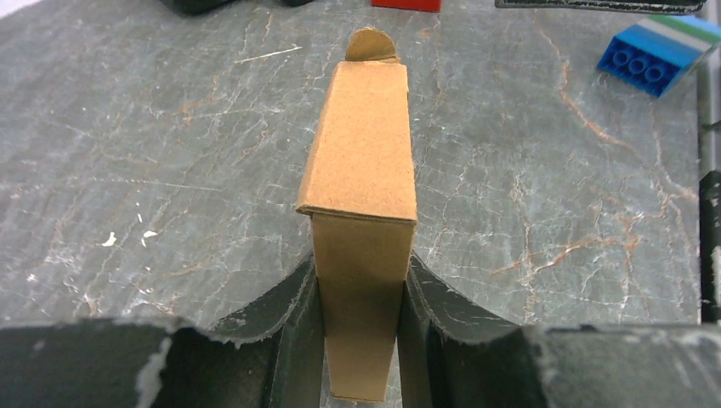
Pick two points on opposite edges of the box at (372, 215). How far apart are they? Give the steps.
Physical size ≈ 2.6 cm
Opposite edges: (307, 215), (416, 215)
Size in pixels = 416 - 307 = 109 px
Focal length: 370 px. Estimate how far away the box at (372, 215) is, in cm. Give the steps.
Depth = focal length * physical size / size in pixels = 370 * 2.6 / 109 = 8.8 cm
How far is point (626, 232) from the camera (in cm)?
24.9
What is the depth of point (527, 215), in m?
0.257
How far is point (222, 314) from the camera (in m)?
0.214
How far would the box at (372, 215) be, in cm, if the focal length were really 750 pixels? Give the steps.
Depth = focal length * physical size / size in pixels = 750 * 2.6 / 109 = 17.9 cm
